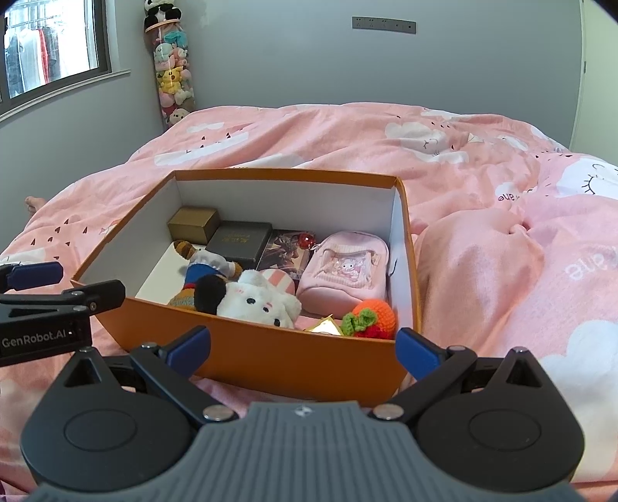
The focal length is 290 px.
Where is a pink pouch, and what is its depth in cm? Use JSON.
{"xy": [344, 272], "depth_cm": 30.4}
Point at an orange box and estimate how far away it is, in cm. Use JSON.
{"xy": [303, 365], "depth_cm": 18.5}
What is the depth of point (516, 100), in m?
1.358
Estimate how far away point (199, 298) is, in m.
0.232
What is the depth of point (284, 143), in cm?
53.6
